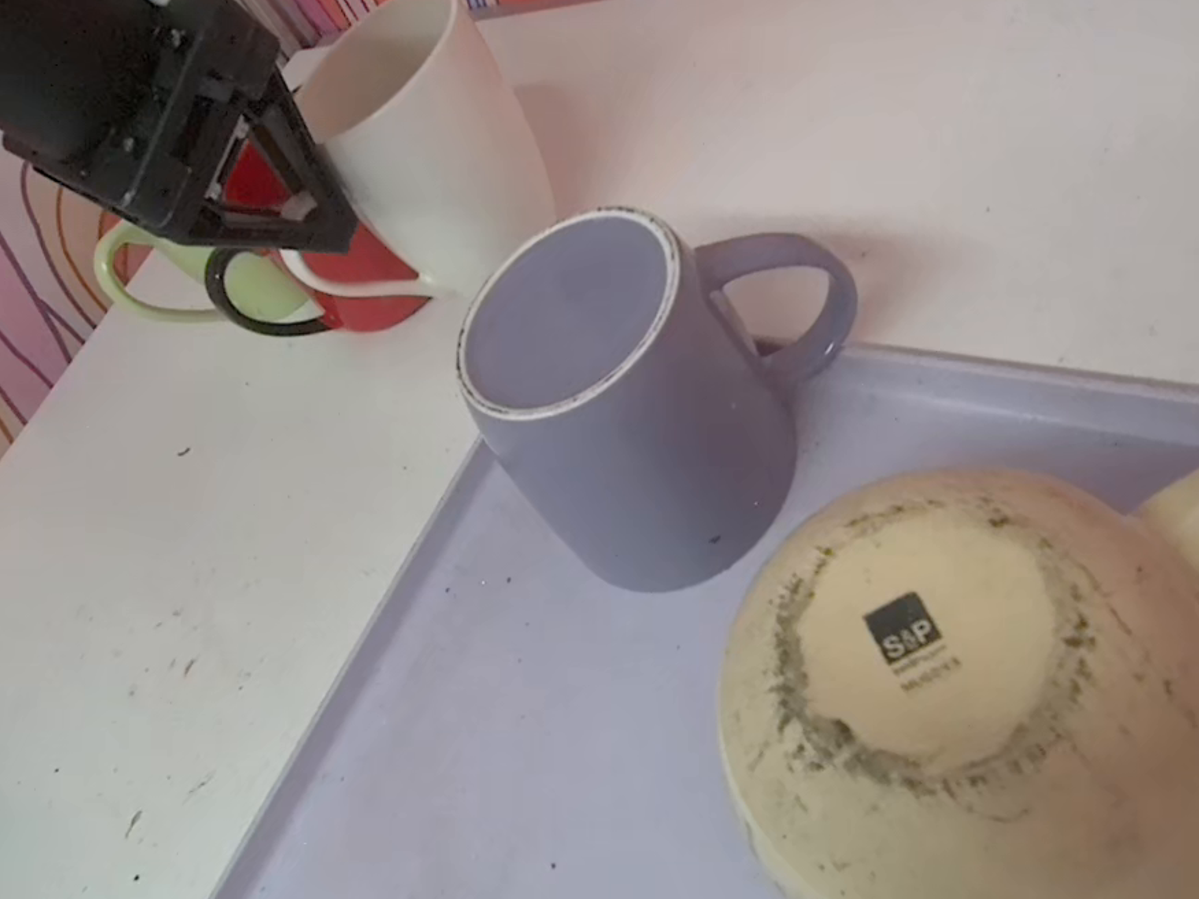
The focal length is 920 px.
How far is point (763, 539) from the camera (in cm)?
30.0
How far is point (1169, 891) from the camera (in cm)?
15.4
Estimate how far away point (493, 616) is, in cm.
33.9
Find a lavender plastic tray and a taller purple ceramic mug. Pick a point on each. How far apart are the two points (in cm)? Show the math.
Lavender plastic tray: at (496, 833), depth ≈ 29.3 cm
Taller purple ceramic mug: at (633, 411), depth ≈ 24.7 cm
Offset in the image plane ≈ 12.8 cm
Depth offset = 29.3 - 24.7 = 4.6 cm
Total distance = sqrt(offset in the image plane^2 + depth offset^2) = sqrt(12.8^2 + 4.6^2) = 13.6 cm
